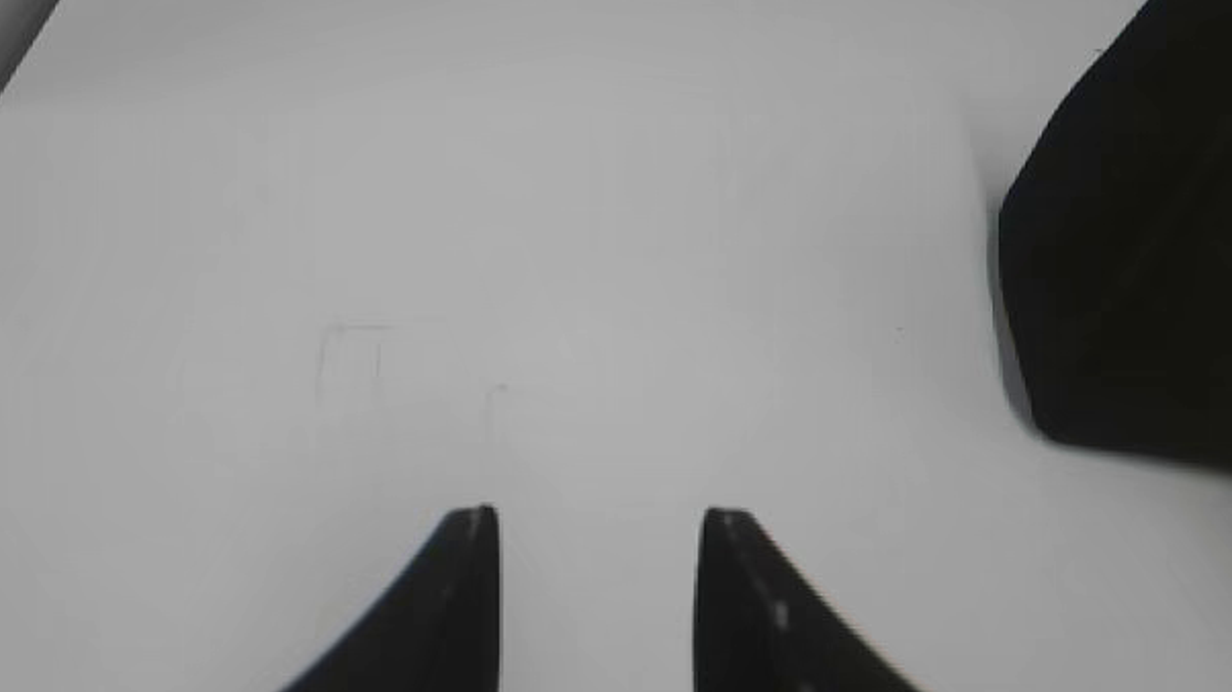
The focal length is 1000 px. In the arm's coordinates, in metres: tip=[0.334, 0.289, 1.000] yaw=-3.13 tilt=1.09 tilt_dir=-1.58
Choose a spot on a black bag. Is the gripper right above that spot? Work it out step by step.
Black bag: pixel (1130, 263)
Where the gripper would land: below the image
Error right in the image ≈ 0.167 m
Error up in the image ≈ 0.164 m
Image right, in the arm's axes = (cos(yaw), sin(yaw)) = (cos(-3.13), sin(-3.13)) = (-1.000, -0.012)
Image up, in the arm's axes = (-sin(yaw), cos(yaw)) = (0.012, -1.000)
Move = error right · image right + error up · image up = 0.167 · (-1.000, -0.012) + 0.164 · (0.012, -1.000) = (-0.165, -0.166) m
New position = tip + move = (0.334, 0.289) + (-0.165, -0.166) = (0.169, 0.123) m
Length of the move = √((-0.165)² + (-0.166)²) = 0.234 m
Lined up (within 0.02 m)? 0.234 ≥ 0.02, so no
